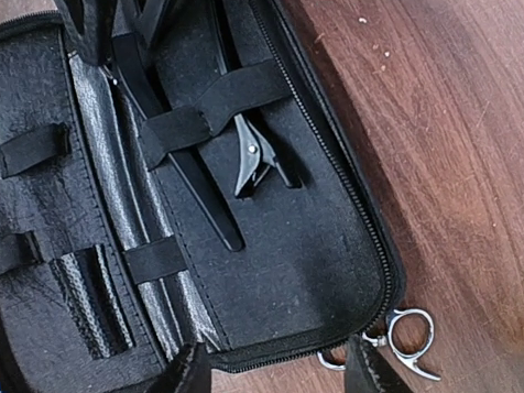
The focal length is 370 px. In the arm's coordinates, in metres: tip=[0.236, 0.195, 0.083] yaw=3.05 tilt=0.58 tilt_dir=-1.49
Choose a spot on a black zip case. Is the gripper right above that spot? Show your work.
Black zip case: at (122, 233)
Where the gripper would land: (292, 310)
Error right in the image: about -0.082 m
Error up in the image: about 0.032 m
Image right, in the arm's axes = (cos(yaw), sin(yaw)) = (cos(3.05), sin(3.05)) = (-0.996, 0.091)
Image up, in the arm's axes = (-sin(yaw), cos(yaw)) = (-0.091, -0.996)
Move = error right * image right + error up * image up = -0.082 * (-0.996, 0.091) + 0.032 * (-0.091, -0.996) = (0.079, -0.039) m
New position = tip + move = (0.236, 0.195) + (0.079, -0.039) = (0.315, 0.156) m
Distance to move = sqrt(0.079^2 + (-0.039)^2) = 0.088 m
Lined up (within 0.02 m)? 0.088 >= 0.02, so no
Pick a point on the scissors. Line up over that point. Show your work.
Scissors: at (386, 338)
Where the gripper would land: (292, 310)
Error right in the image: about 0.044 m
Error up in the image: about -0.020 m
Image right, in the arm's axes = (cos(yaw), sin(yaw)) = (cos(3.05), sin(3.05)) = (-0.996, 0.091)
Image up, in the arm's axes = (-sin(yaw), cos(yaw)) = (-0.091, -0.996)
Move = error right * image right + error up * image up = 0.044 * (-0.996, 0.091) + (-0.020) * (-0.091, -0.996) = (-0.042, 0.024) m
New position = tip + move = (0.236, 0.195) + (-0.042, 0.024) = (0.194, 0.219) m
Distance to move = sqrt((-0.042)^2 + 0.024^2) = 0.048 m
Already lined up (within 0.02 m)? 0.048 >= 0.02, so no
